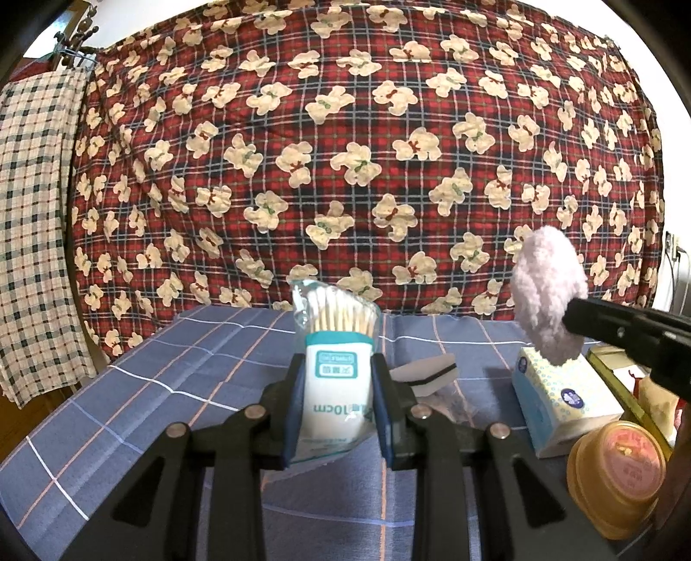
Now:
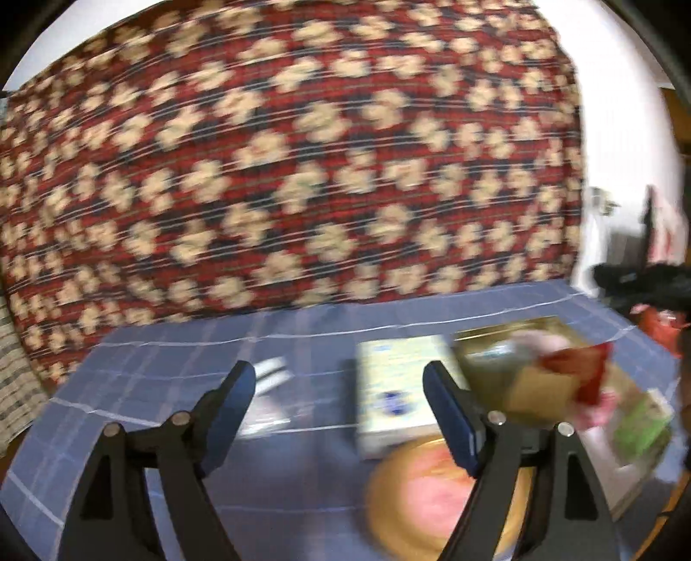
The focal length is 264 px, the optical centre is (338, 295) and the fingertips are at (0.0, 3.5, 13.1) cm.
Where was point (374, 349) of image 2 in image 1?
[538, 354]
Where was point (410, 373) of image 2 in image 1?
[574, 375]
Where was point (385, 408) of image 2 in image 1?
[570, 401]
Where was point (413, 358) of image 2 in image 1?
[570, 364]
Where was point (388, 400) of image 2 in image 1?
[569, 395]
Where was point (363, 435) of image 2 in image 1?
[549, 430]
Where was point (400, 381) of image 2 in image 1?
[570, 380]
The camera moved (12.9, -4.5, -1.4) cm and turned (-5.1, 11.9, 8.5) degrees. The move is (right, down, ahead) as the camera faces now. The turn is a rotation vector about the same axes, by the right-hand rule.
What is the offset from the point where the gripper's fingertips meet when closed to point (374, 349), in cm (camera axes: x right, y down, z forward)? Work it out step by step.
Match in image 1: (538, 354)
Lens distortion: too large to triangulate
Depth ≈ 27.4 cm
Right of the camera ≈ 3.9 cm
Down from the camera ≈ 5.7 cm
From the fingertips = (right, down, depth) − fingertips = (3.9, 5.7, 27.4) − (0.0, 3.5, 13.1) = (3.9, 2.2, 14.3) cm
Would closing now pinch that exact spot? no
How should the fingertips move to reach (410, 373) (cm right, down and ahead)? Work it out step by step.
Match in image 1: (574, 375)
Lens distortion: too large to triangulate
Depth ≈ 23.1 cm
Right of the camera ≈ 6.7 cm
Down from the camera ≈ 7.3 cm
From the fingertips = (right, down, depth) − fingertips = (6.7, 7.3, 23.1) − (0.0, 3.5, 13.1) = (6.7, 3.8, 10.0) cm
Would closing now pinch that exact spot? no
